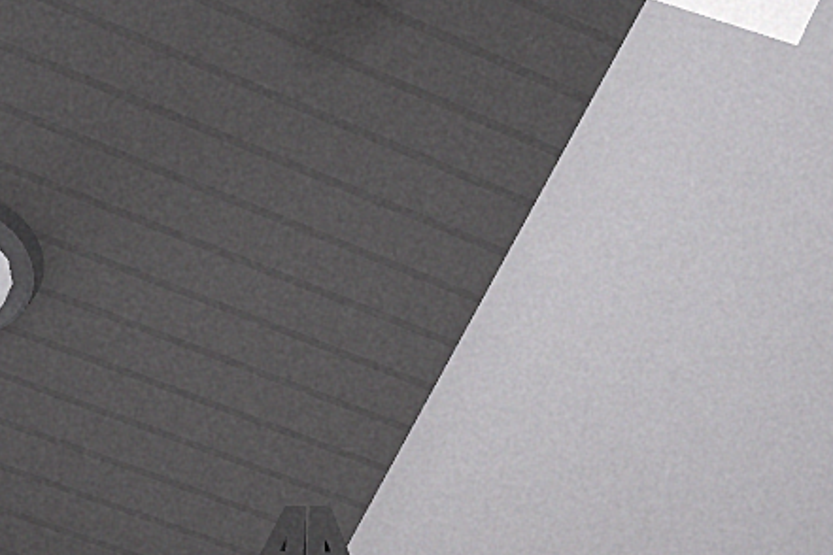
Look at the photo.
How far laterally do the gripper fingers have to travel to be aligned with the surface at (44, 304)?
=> left 7.6 inches
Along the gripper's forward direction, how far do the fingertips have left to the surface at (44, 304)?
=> approx. 14.6 inches
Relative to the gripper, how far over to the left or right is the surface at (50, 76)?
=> left 6.8 inches
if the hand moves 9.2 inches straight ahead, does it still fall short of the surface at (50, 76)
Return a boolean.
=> true
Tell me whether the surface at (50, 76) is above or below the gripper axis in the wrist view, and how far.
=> up 1.1 inches
